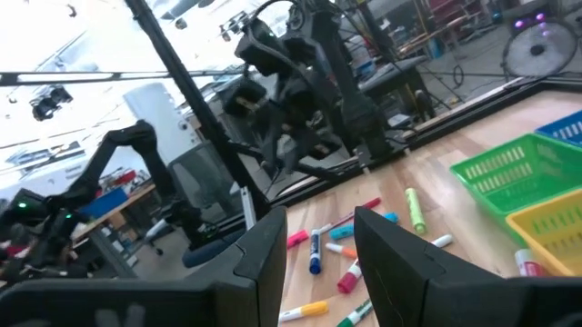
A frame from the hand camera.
Q1. how far in front of the tool tip is the blue basket seen at x=565, y=130, along the approach
A1. 27.9 cm

Q2. The blue basket seen at x=565, y=130, relative to the gripper: left side or right side?
A2. right

Q3. how far is the hand from the blue marker seen at x=316, y=235 at the finger tips
A3. 44.9 cm

